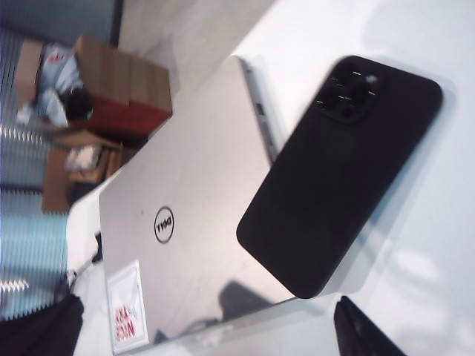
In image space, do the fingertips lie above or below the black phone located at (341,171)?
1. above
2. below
2. below

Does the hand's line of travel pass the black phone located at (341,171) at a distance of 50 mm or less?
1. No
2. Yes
1. No

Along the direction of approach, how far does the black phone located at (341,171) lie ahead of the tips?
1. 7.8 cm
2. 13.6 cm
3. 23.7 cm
2. 13.6 cm

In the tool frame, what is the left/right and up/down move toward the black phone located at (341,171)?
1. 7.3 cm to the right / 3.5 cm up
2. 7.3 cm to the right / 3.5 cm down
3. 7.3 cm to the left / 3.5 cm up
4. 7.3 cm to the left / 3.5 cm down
2. 7.3 cm to the right / 3.5 cm down

